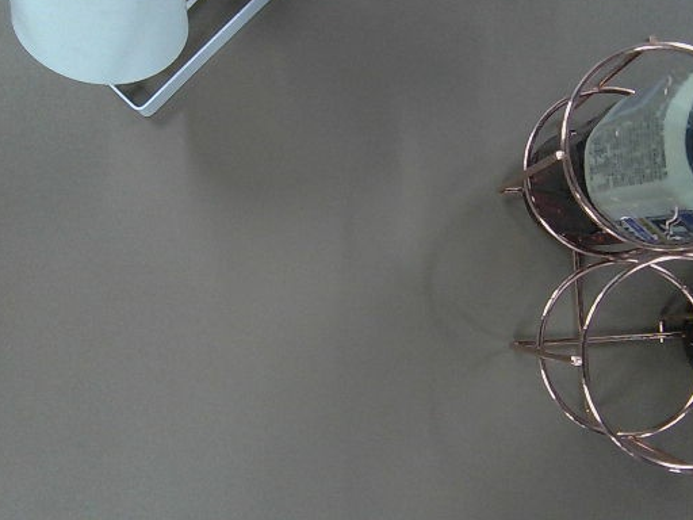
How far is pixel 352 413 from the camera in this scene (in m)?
0.367

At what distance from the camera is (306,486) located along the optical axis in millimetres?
366

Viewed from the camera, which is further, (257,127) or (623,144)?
(257,127)

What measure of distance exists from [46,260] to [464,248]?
246mm

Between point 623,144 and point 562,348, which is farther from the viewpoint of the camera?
point 562,348

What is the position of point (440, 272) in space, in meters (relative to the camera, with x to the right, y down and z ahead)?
(0.055, 0.008, 0.370)

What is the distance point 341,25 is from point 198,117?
4.04 inches

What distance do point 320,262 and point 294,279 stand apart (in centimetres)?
1.8

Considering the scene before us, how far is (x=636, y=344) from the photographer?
366 millimetres

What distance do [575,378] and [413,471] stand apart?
109mm

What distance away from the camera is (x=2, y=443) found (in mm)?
370

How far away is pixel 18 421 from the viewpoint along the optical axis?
37.1 centimetres

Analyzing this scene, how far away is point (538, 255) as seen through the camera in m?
0.370

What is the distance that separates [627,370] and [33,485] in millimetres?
350

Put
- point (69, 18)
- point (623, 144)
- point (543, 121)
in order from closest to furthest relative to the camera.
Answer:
1. point (623, 144)
2. point (69, 18)
3. point (543, 121)

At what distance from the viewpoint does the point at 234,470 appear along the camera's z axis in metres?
0.367

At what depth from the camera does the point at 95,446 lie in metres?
0.369

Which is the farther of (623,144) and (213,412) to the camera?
(213,412)

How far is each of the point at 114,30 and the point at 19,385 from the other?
0.223 meters

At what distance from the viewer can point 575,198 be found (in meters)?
0.256

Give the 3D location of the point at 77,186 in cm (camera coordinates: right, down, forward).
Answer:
(-15.9, -4.4, 37.6)

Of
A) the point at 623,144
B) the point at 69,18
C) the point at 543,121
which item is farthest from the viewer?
the point at 543,121

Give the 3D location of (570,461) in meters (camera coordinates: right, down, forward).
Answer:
(0.129, 0.116, 0.364)
